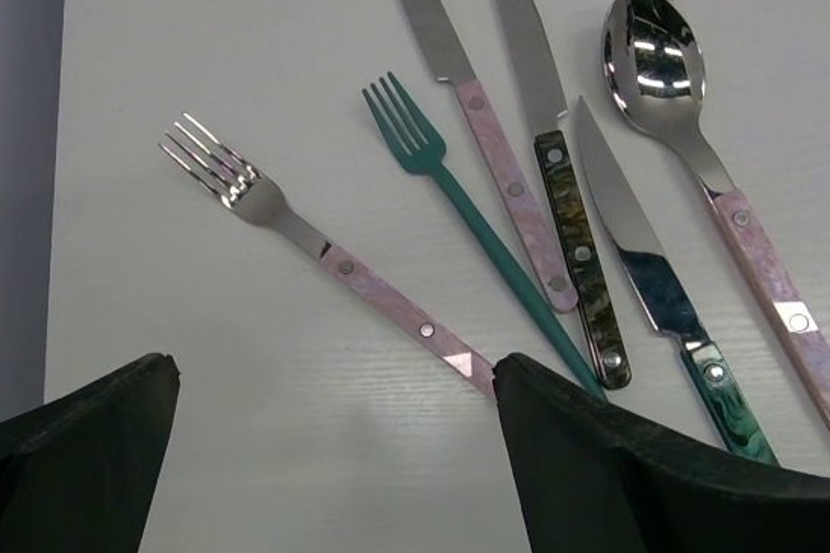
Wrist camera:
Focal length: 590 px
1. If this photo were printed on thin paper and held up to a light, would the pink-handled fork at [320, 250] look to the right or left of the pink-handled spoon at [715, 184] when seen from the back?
Right.
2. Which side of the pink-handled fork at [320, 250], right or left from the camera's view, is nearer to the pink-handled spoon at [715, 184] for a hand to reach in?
Right.
